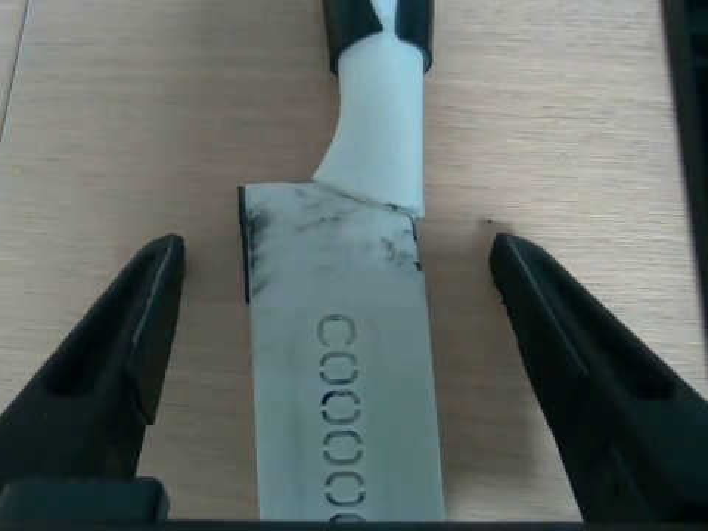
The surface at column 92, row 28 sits 5.9 inches from the camera.
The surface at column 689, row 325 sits 5.8 inches from the camera.
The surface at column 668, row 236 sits 6.0 inches from the camera.
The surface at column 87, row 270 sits 5.2 inches from the camera.
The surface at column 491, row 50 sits 6.3 inches from the camera.
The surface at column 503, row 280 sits 4.9 inches from the camera.
